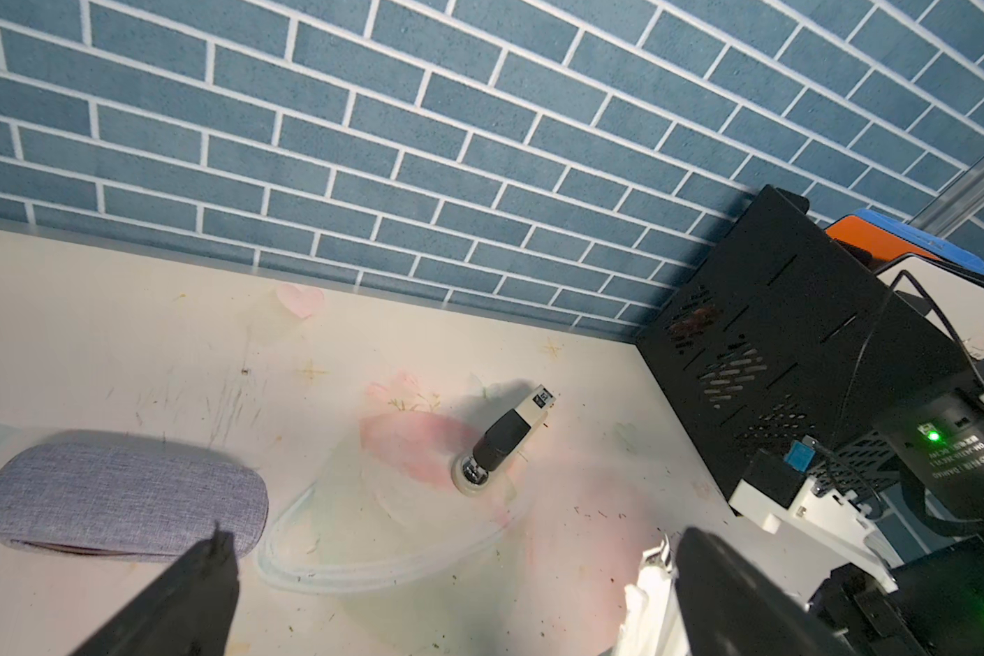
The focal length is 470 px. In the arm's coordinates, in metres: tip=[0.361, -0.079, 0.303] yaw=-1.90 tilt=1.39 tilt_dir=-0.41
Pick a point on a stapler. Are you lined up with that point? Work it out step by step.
Stapler: pixel (505, 438)
Spot straight below the gripper: below the picture
Error right in the picture ≈ 0.148 m
Error up in the picture ≈ 0.205 m
Picture right, in the arm's axes = (cos(yaw), sin(yaw)) = (cos(-1.90), sin(-1.90)) = (-0.323, -0.946)
Picture up, in the arm's axes = (-sin(yaw), cos(yaw)) = (0.946, -0.323)
Move = error right × picture right + error up × picture up = 0.148 × (-0.323, -0.946) + 0.205 × (0.946, -0.323) = (0.146, -0.206) m
New position = tip + move = (0.361, -0.079) + (0.146, -0.206) = (0.507, -0.285) m
Length of the move = √(0.146² + (-0.206)²) = 0.252 m
Lined up (within 0.02 m)? 0.252 ≥ 0.02, so no
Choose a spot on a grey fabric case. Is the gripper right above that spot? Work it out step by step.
Grey fabric case: pixel (122, 490)
Spot straight below the gripper: below the picture
Error right in the picture ≈ -0.124 m
Error up in the picture ≈ 0.116 m
Picture right, in the arm's axes = (cos(yaw), sin(yaw)) = (cos(-1.90), sin(-1.90)) = (-0.323, -0.946)
Picture up, in the arm's axes = (-sin(yaw), cos(yaw)) = (0.946, -0.323)
Move = error right × picture right + error up × picture up = -0.124 × (-0.323, -0.946) + 0.116 × (0.946, -0.323) = (0.150, 0.080) m
New position = tip + move = (0.361, -0.079) + (0.150, 0.080) = (0.511, 0.001) m
Length of the move = √(0.150² + 0.080²) = 0.170 m
Lined up (within 0.02 m)? 0.170 ≥ 0.02, so no
